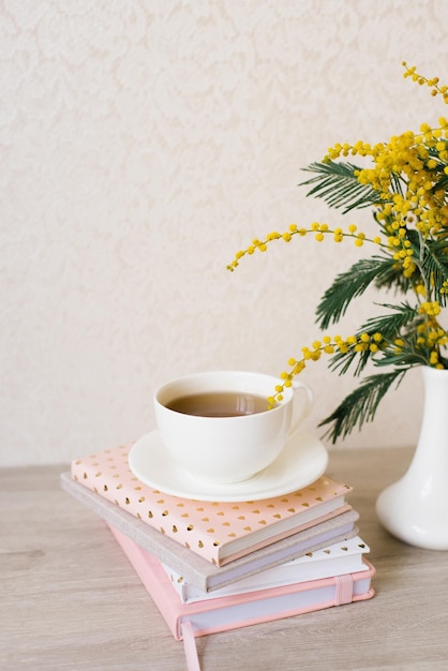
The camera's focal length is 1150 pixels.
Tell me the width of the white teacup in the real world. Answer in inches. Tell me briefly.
Close to 4.3 inches.

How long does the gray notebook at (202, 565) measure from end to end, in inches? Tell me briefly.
Approximately 8.6 inches.

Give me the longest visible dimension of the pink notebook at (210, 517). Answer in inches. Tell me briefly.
About 8.0 inches.

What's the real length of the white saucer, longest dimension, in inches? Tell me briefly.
5.9 inches or so.

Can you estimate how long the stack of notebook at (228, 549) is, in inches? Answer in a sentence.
It's about 9.3 inches long.

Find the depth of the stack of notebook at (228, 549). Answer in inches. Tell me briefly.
Roughly 32.1 inches from the viewpoint.

